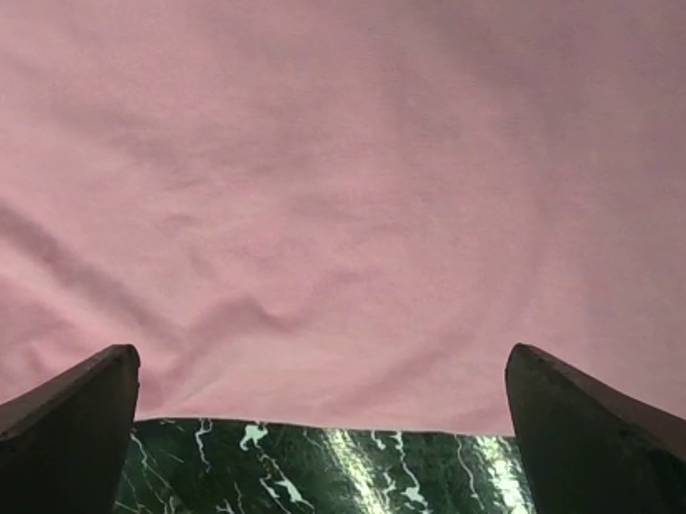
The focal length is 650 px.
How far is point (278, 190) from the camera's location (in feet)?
0.78

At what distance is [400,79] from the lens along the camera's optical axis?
203 mm

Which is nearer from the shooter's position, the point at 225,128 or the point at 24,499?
the point at 24,499

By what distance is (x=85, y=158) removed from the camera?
0.26 metres

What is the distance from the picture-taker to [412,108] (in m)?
0.21

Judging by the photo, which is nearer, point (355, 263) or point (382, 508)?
point (355, 263)

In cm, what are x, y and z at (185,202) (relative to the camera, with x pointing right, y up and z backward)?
(-6.1, 2.1, -25.4)

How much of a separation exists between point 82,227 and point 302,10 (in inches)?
5.54

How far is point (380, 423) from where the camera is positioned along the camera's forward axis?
0.28m

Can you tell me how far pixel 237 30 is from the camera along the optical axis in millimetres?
213

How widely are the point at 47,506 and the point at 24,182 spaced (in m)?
0.21

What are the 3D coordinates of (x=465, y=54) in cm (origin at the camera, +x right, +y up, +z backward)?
(3.6, 6.0, -19.4)

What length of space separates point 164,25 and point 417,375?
159mm

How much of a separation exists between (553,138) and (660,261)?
52mm

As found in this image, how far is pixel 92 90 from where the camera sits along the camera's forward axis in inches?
9.53

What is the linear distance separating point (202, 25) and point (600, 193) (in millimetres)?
138

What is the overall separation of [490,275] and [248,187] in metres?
0.09

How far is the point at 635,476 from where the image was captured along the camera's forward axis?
8.8 cm

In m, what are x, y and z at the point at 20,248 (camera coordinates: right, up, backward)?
(-0.150, 0.004, -0.299)

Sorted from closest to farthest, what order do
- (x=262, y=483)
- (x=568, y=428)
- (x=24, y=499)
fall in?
(x=24, y=499), (x=568, y=428), (x=262, y=483)

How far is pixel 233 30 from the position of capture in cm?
21.3

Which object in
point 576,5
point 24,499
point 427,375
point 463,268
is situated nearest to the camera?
point 24,499

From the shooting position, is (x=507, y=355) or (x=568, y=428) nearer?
(x=568, y=428)
